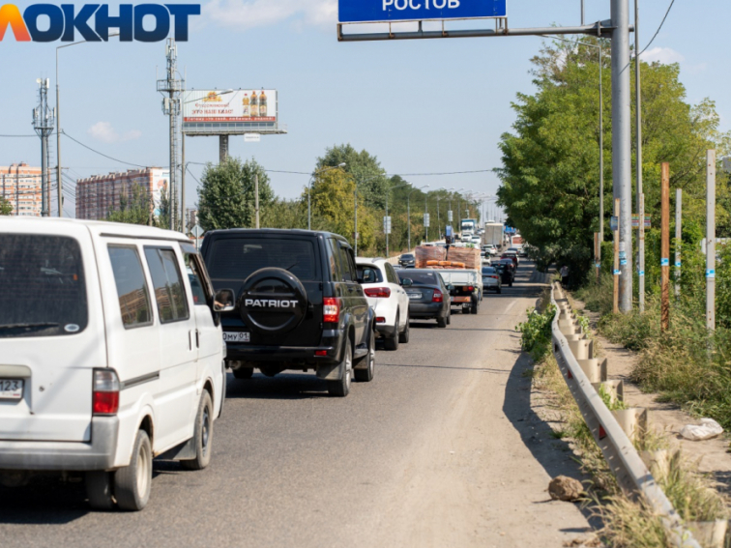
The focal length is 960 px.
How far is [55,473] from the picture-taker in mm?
5746

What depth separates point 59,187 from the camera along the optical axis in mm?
41188

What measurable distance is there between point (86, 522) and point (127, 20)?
106ft

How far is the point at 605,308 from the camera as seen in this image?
26875 millimetres

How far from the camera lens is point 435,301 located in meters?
25.3

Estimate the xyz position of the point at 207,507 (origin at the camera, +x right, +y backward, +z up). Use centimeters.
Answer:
(-107, -649, -158)

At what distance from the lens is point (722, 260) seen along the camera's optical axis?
13.1m

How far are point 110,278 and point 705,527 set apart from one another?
3621 mm

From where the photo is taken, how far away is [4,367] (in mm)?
5652

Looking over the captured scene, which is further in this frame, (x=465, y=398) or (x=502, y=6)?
(x=502, y=6)

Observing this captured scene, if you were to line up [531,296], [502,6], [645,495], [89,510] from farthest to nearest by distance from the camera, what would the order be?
[531,296]
[502,6]
[89,510]
[645,495]

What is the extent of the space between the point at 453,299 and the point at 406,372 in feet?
57.7

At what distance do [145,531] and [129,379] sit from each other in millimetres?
938

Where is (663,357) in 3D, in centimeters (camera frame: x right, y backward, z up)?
(381, -1230, -106)

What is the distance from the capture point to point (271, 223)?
72188mm

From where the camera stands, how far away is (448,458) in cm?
836

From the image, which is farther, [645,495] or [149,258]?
[149,258]

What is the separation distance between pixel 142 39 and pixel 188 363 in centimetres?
3011

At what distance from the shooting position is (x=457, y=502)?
680cm

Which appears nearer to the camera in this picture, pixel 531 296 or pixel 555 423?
pixel 555 423

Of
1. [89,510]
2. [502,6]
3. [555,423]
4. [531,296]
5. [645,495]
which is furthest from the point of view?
[531,296]

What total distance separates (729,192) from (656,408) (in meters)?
54.9

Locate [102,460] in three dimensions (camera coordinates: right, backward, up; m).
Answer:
(-1.54, -5.64, -1.09)
